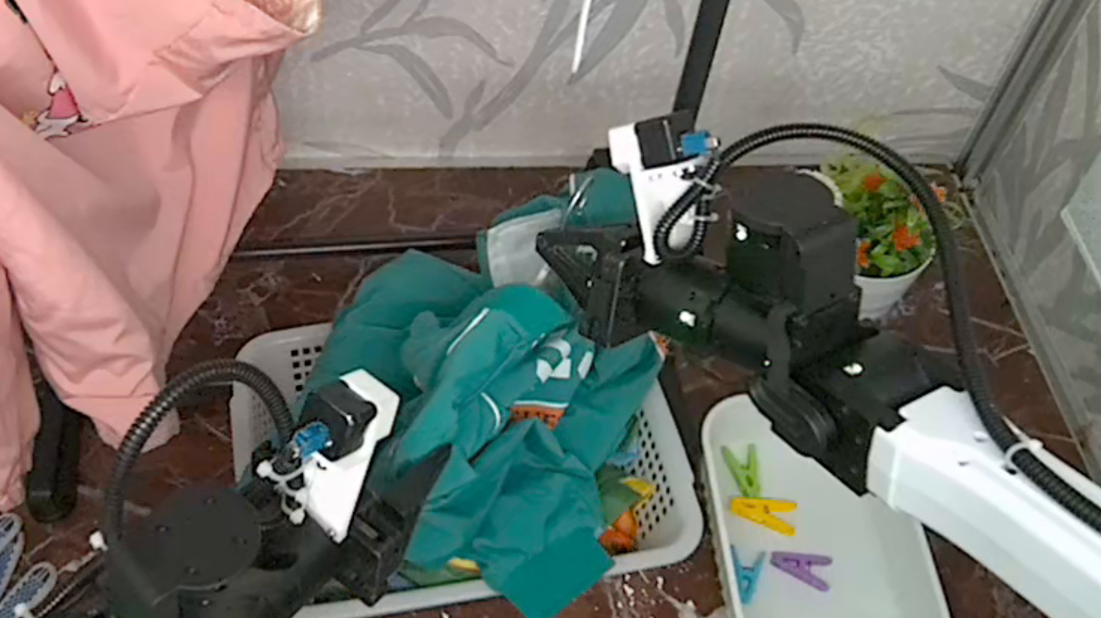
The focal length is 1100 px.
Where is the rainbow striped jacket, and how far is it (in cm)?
(620, 494), 88.0 cm
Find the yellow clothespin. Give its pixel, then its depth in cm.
(749, 506), 95.1 cm
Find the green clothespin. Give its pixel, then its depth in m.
(749, 485), 0.967 m
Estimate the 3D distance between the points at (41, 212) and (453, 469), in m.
0.305
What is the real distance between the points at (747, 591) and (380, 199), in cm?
55.4
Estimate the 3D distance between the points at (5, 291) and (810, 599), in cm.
68.2
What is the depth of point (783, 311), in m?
0.618
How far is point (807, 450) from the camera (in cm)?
59.7
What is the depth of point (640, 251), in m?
0.695
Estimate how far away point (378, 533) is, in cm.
63.0
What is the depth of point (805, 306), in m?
0.606
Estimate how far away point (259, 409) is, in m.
0.539
